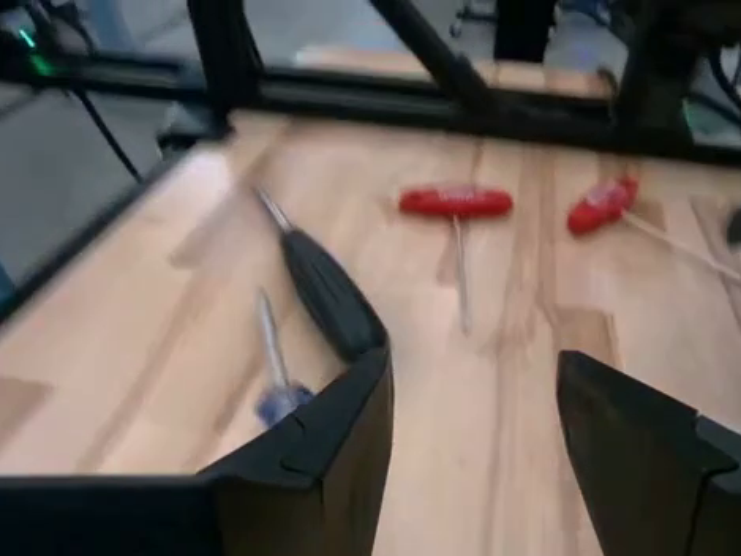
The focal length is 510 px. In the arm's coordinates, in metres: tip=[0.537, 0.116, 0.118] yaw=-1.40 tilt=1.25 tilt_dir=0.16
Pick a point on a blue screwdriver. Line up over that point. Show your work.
Blue screwdriver: pixel (280, 394)
Going straight down, the gripper lands: below the image
Error right in the image ≈ -0.072 m
Error up in the image ≈ 0.066 m
Image right, in the arm's axes = (cos(yaw), sin(yaw)) = (cos(-1.40), sin(-1.40)) = (0.170, -0.985)
Image up, in the arm's axes = (-sin(yaw), cos(yaw)) = (0.985, 0.170)
Move = error right × image right + error up × image up = -0.072 × (0.170, -0.985) + 0.066 × (0.985, 0.170) = (0.053, 0.082) m
Target = tip + move = (0.537, 0.116) + (0.053, 0.082) = (0.590, 0.198) m
Length of the move = √(0.053² + 0.082²) = 0.098 m
Already lined up (within 0.02 m)? 0.098 ≥ 0.02, so no
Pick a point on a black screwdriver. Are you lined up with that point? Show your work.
Black screwdriver: pixel (326, 293)
Going straight down, the gripper lands: below the image
Error right in the image ≈ -0.060 m
Error up in the image ≈ 0.122 m
Image right, in the arm's axes = (cos(yaw), sin(yaw)) = (cos(-1.40), sin(-1.40)) = (0.170, -0.985)
Image up, in the arm's axes = (-sin(yaw), cos(yaw)) = (0.985, 0.170)
Move = error right × image right + error up × image up = -0.060 × (0.170, -0.985) + 0.122 × (0.985, 0.170) = (0.110, 0.080) m
Target = tip + move = (0.537, 0.116) + (0.110, 0.080) = (0.647, 0.196) m
Length of the move = √(0.110² + 0.080²) = 0.136 m
Lined up (within 0.02 m)? 0.136 ≥ 0.02, so no
